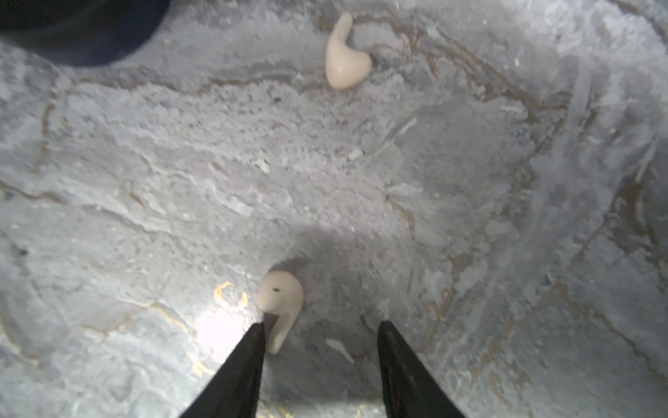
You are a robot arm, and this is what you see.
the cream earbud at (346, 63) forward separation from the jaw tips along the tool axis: 5cm
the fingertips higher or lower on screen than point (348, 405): higher
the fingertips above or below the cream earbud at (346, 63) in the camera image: below
